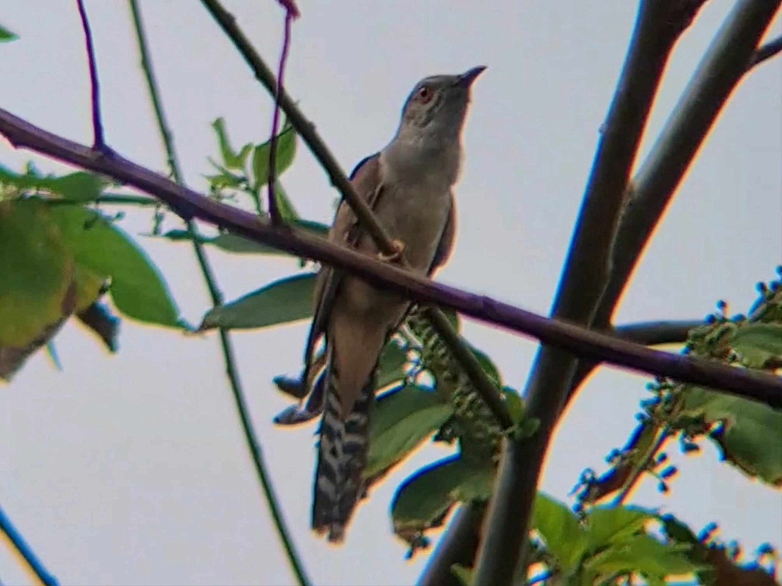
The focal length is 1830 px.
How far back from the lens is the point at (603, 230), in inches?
21.8 in.

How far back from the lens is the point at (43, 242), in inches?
19.8 in.

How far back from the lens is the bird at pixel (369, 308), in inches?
34.0 in.

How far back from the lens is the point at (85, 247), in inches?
20.4 in.

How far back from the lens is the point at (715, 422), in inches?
21.7 in.

